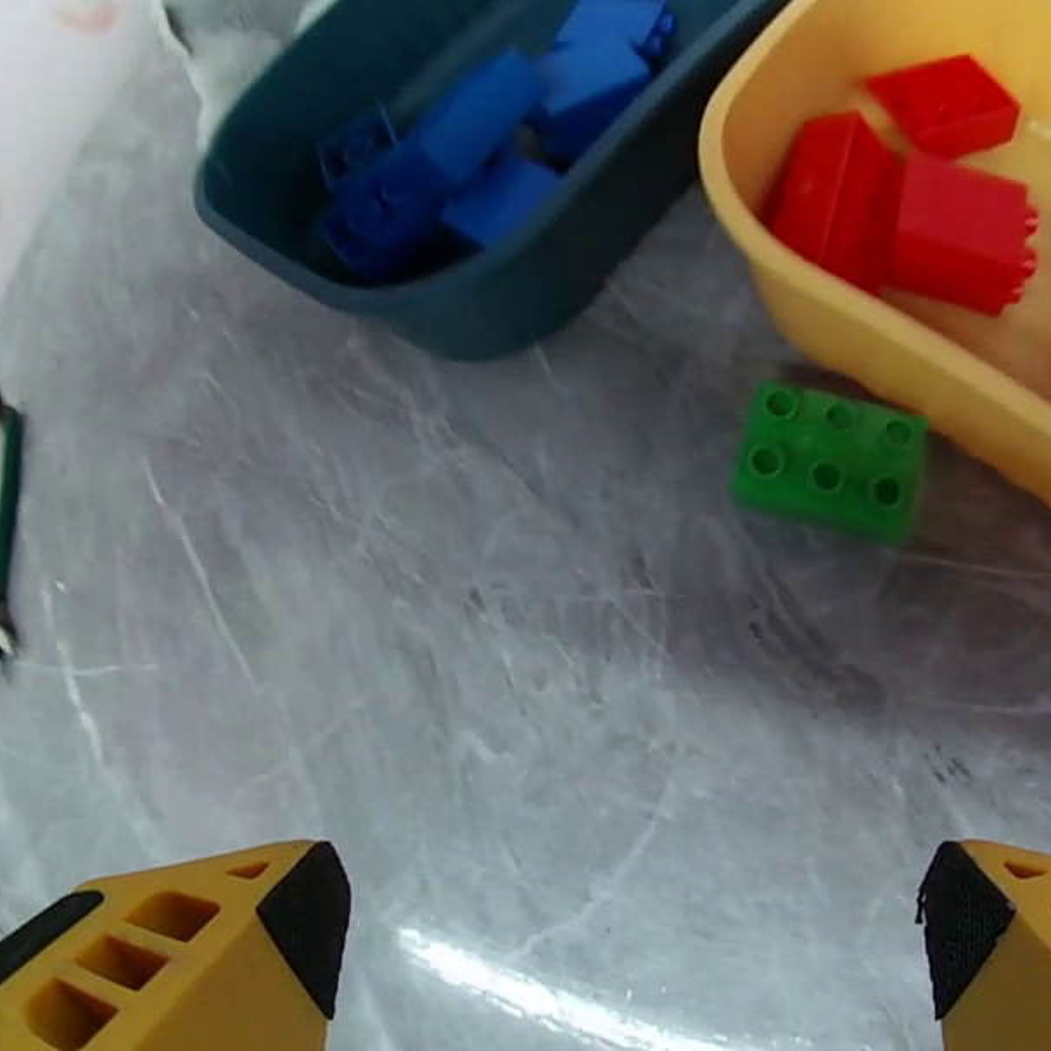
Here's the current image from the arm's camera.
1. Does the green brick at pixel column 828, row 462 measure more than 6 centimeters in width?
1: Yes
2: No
2
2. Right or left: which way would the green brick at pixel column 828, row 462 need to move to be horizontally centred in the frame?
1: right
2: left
2
